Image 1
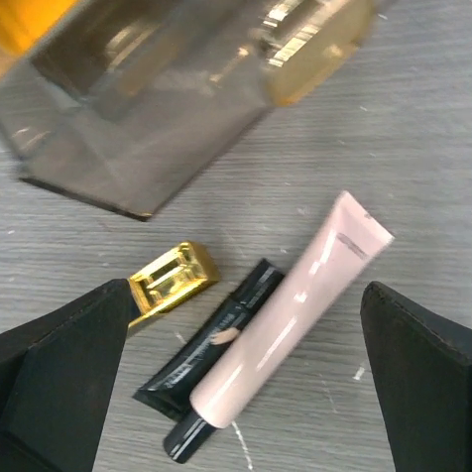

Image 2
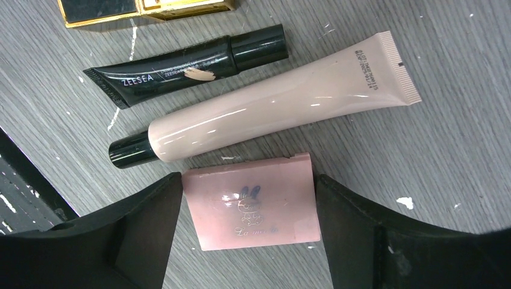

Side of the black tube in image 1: left.
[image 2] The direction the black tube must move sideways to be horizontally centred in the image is right.
